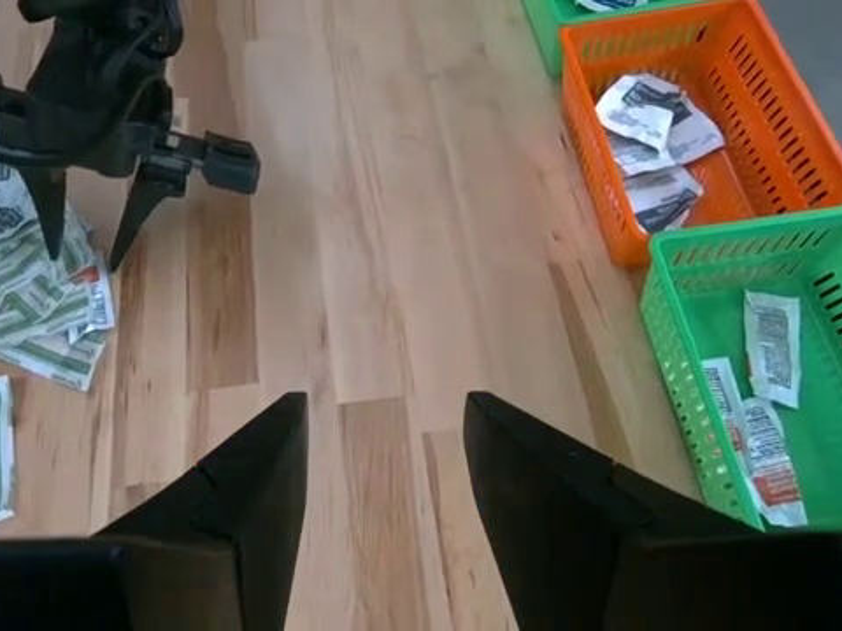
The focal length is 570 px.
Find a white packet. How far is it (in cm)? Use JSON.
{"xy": [772, 312], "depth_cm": 30.3}
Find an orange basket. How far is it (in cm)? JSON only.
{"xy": [706, 44], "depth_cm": 35.0}
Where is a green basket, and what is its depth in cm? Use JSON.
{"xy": [807, 255], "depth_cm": 29.3}
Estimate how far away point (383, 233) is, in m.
0.359
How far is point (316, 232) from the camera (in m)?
0.365
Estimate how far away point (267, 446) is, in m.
0.080
